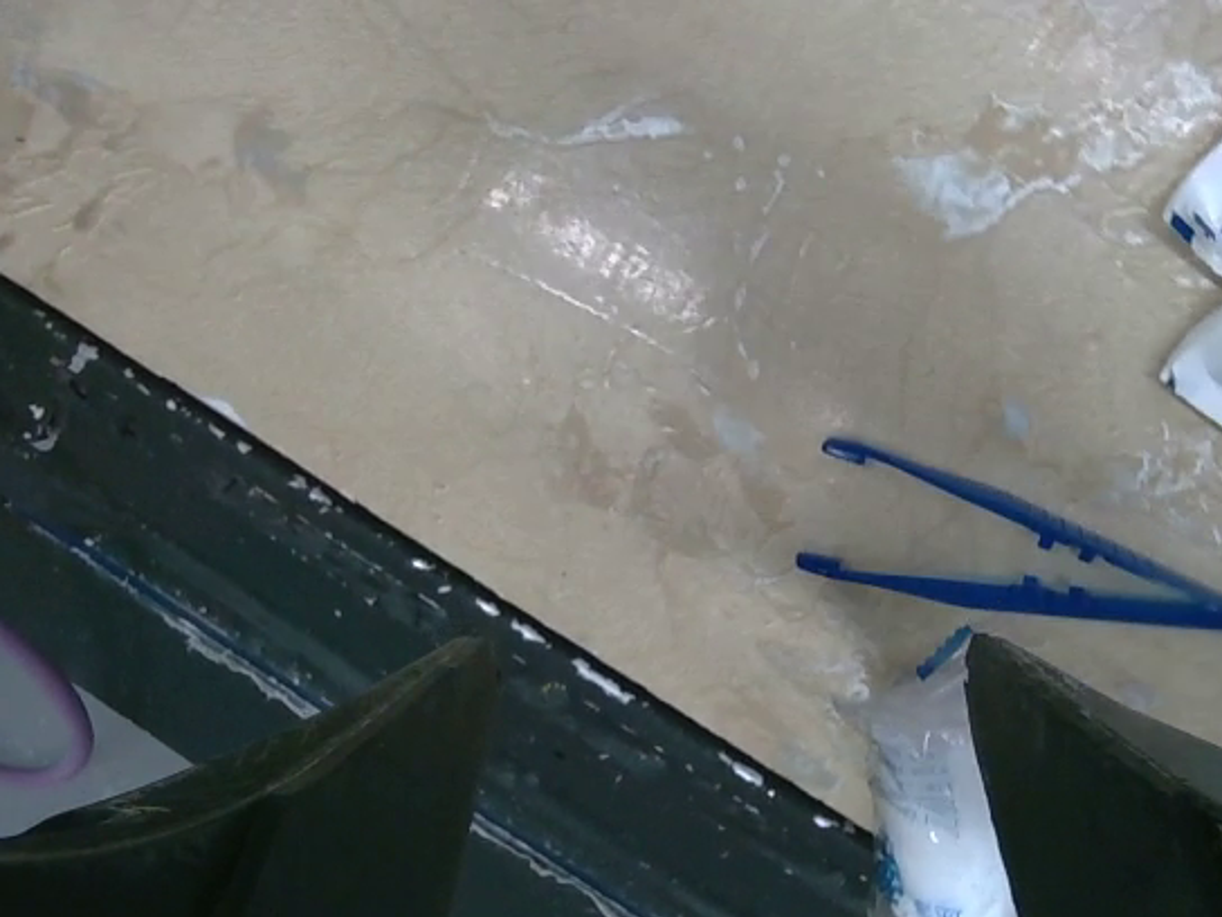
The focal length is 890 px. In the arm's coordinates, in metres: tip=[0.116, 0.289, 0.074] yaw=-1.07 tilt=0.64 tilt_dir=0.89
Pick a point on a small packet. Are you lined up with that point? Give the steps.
Small packet: pixel (940, 897)
Where the gripper would land, going straight down: (803, 556)
Gap right in the picture: about 0.037 m
Gap up in the picture: about -0.066 m
Picture right, in the arm's axes = (cos(yaw), sin(yaw)) = (cos(-1.07), sin(-1.07)) = (0.480, -0.877)
Picture up, in the arm's axes = (-sin(yaw), cos(yaw)) = (0.877, 0.480)
Move = gap right * picture right + gap up * picture up = 0.037 * (0.480, -0.877) + (-0.066) * (0.877, 0.480) = (-0.040, -0.064) m
Target = tip + move = (0.116, 0.289) + (-0.040, -0.064) = (0.076, 0.225) m
Length of the move = sqrt((-0.040)^2 + (-0.064)^2) = 0.075 m
Lined up (within 0.02 m)? 0.075 >= 0.02, so no
